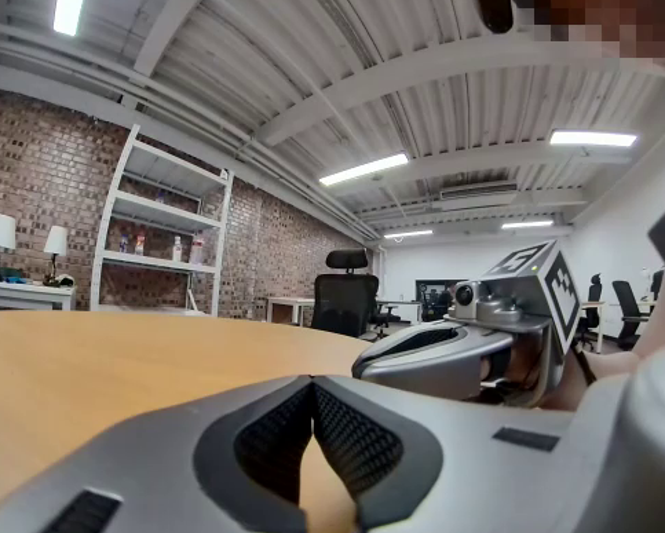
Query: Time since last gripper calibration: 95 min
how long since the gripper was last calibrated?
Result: 95 minutes
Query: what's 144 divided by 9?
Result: 16
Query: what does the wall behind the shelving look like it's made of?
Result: It looks like brick.
Query: Estimate depth: point (276,164).
Result: ~2.77 metres
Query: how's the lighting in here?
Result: The room is well lit, with bright strip lights on the ceiling.
Query: Please report the distance between the lens and point (455,207).
Result: ~4.09 metres
Query: Please report the distance between the lens and point (146,357).
Result: ~0.24 metres
Query: Which is nearer to the camera, would you say: point (452,154) or the black office chair at (342,300)?
Result: The black office chair at (342,300)
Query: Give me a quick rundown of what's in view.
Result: It's a wide-angle view of an office-like room with a brick wall, a white shelving unit, desks and black office chairs. A grey gripper fills the foreground beside a wooden-looking tabletop, and a second gripper with a black-and-white marker cube is on the right. Part of the view at the top right is pixelated.
